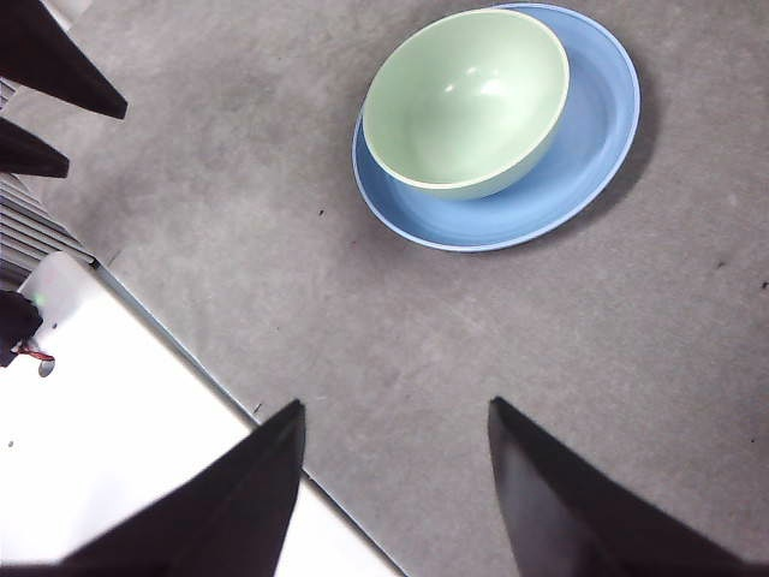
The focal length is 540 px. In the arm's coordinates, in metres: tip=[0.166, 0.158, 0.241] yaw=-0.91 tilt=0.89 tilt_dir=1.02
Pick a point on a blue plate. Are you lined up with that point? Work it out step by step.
Blue plate: at (591, 144)
Spot straight below the gripper: (545, 494)
Error right in the image ≈ 0.055 m
Error up in the image ≈ 0.216 m
Image right, in the arm's axes = (cos(yaw), sin(yaw)) = (cos(-0.91), sin(-0.91)) = (0.614, -0.790)
Image up, in the arm's axes = (-sin(yaw), cos(yaw)) = (0.790, 0.614)
Move = error right · image right + error up · image up = 0.055 · (0.614, -0.790) + 0.216 · (0.790, 0.614) = (0.204, 0.089) m
New position = tip + move = (0.166, 0.158) + (0.204, 0.089) = (0.370, 0.247) m
Length of the move = √(0.204² + 0.089²) = 0.223 m
Lined up (within 0.02 m)? 0.223 ≥ 0.02, so no
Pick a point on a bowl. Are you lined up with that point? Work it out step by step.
Bowl: at (463, 107)
Spot straight below the gripper: (545, 494)
Error right in the image ≈ -0.028 m
Error up in the image ≈ 0.269 m
Image right, in the arm's axes = (cos(yaw), sin(yaw)) = (cos(-0.91), sin(-0.91)) = (0.614, -0.790)
Image up, in the arm's axes = (-sin(yaw), cos(yaw)) = (0.790, 0.614)
Move = error right · image right + error up · image up = -0.028 · (0.614, -0.790) + 0.269 · (0.790, 0.614) = (0.195, 0.187) m
New position = tip + move = (0.166, 0.158) + (0.195, 0.187) = (0.361, 0.345) m
Length of the move = √(0.195² + 0.187²) = 0.270 m
Lined up (within 0.02 m)? 0.270 ≥ 0.02, so no
